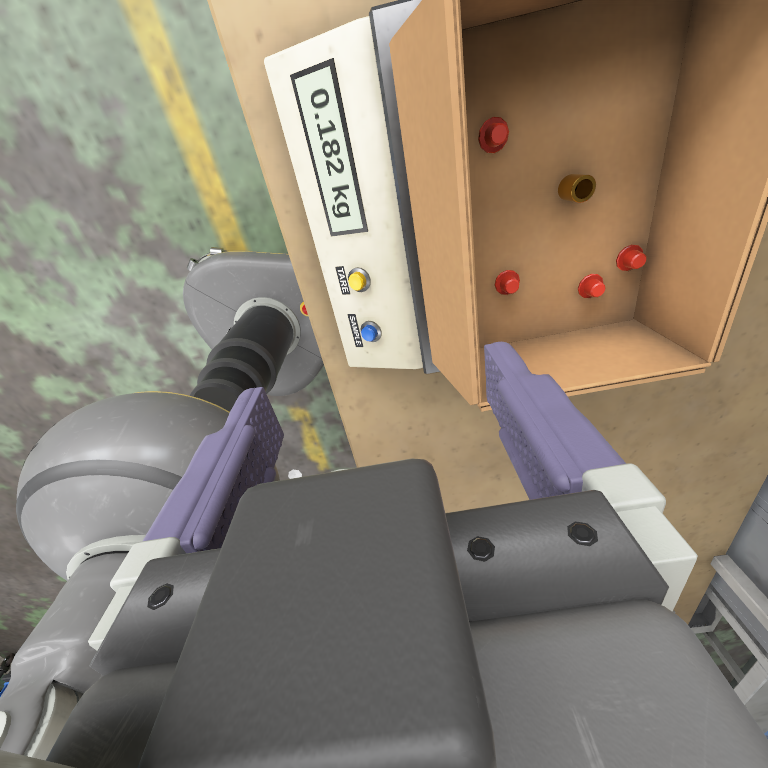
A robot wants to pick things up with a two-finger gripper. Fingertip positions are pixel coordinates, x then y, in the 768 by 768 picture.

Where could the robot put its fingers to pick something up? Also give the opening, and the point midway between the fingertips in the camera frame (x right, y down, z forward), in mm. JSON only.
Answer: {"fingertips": [[540, 188], [602, 186]], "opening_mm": 52, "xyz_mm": [157, -164, 298]}

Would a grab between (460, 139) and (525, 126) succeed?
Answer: No

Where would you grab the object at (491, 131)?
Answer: [[487, 85], [497, 179]]

